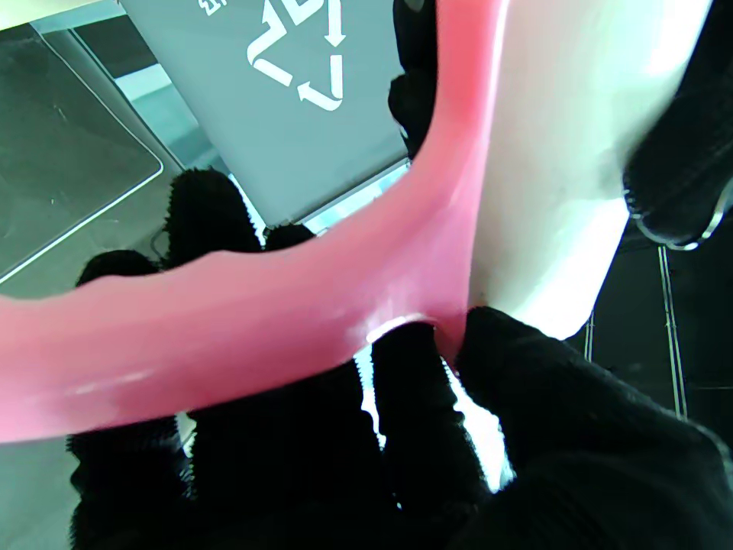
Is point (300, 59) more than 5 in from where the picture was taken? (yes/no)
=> Yes
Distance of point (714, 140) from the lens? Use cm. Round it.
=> 7 cm
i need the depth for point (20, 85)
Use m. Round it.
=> 0.39 m
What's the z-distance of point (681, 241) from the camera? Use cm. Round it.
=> 8 cm
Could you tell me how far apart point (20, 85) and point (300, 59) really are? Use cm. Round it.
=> 29 cm
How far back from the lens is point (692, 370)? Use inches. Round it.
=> 112 in
